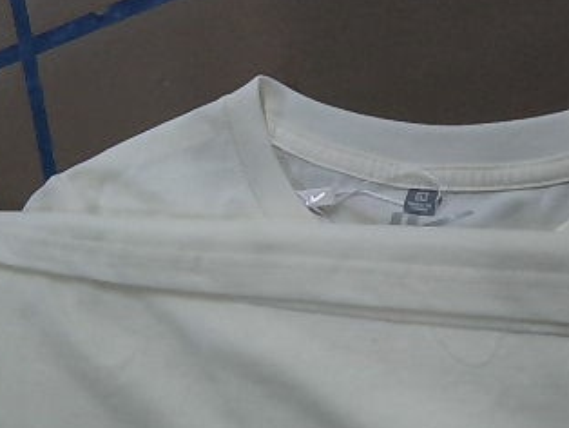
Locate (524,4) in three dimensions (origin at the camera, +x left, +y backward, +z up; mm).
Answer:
(-100, -343, 87)

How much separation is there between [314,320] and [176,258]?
79 millimetres

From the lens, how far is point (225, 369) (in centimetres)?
40.4

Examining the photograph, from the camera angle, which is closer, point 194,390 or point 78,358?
point 194,390

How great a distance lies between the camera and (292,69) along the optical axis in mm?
389

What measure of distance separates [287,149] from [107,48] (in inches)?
4.61

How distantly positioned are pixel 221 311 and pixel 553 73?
18.7 cm

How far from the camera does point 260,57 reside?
396 millimetres

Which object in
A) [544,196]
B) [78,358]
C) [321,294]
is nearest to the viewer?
[544,196]

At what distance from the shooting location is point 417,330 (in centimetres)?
36.2

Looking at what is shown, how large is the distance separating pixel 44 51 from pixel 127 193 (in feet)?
0.309

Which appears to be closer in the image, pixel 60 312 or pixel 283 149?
pixel 283 149

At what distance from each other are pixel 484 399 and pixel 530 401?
0.019 m

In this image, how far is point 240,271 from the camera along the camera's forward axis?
0.400 metres

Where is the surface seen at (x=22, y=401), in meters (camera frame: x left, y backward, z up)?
(0.140, -0.456, -0.100)

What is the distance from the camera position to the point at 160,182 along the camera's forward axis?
0.419 metres

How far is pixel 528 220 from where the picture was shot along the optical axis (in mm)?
344

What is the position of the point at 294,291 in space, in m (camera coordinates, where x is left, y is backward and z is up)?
(-0.005, -0.387, -0.036)

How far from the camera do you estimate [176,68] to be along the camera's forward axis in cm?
41.6

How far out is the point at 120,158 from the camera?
43.0 cm

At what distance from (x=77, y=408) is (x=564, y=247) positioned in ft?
0.852

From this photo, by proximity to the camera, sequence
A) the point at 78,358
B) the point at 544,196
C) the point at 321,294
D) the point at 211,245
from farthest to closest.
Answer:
the point at 78,358, the point at 211,245, the point at 321,294, the point at 544,196

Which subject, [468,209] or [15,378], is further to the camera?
[15,378]
